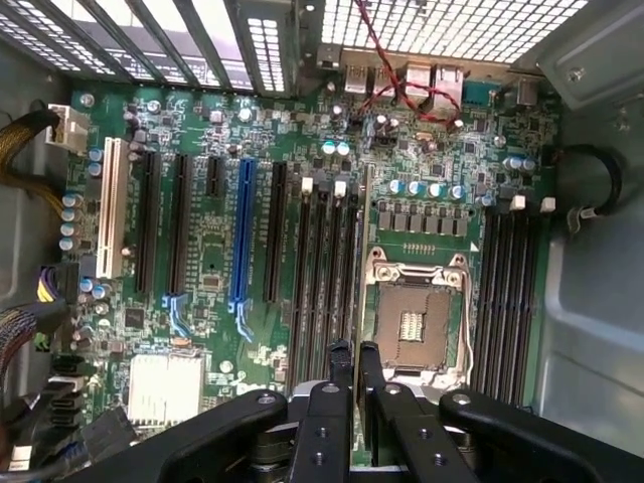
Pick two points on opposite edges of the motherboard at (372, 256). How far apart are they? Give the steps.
True size ≈ 31.4 cm
Opposite edges: (71, 260), (546, 254)
Size in the image = √((546 − 71)² + (260 − 254)²) = 475 px
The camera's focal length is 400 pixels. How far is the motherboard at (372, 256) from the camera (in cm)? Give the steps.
Distance from the camera = focal length × true size / size in the image = 400 × 31.4 / 475 = 26.4 cm
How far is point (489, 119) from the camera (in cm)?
26.4
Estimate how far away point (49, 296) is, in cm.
21.4
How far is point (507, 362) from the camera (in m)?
0.266
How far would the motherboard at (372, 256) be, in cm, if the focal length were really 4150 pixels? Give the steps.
Distance from the camera = focal length × true size / size in the image = 4150 × 31.4 / 475 = 274.3 cm
